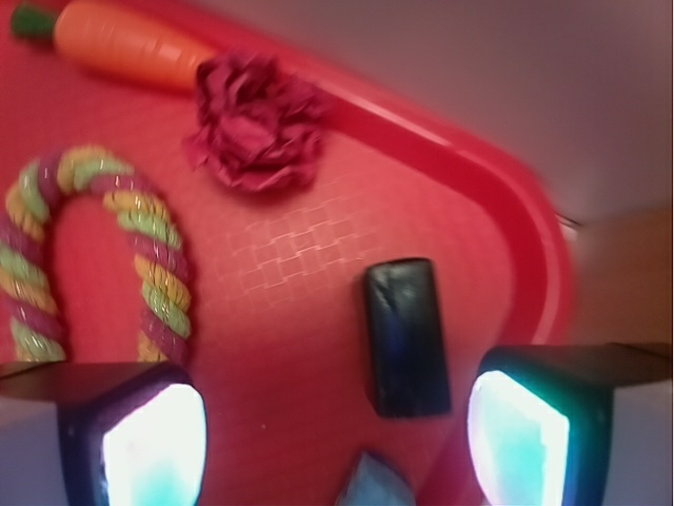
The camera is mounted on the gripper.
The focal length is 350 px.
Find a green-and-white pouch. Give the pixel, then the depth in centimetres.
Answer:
I can't answer that: there isn't a green-and-white pouch in the photo.
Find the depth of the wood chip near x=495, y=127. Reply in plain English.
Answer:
I don't see any wood chip in this image.
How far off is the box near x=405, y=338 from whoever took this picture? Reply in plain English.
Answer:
10.1 cm, roughly.
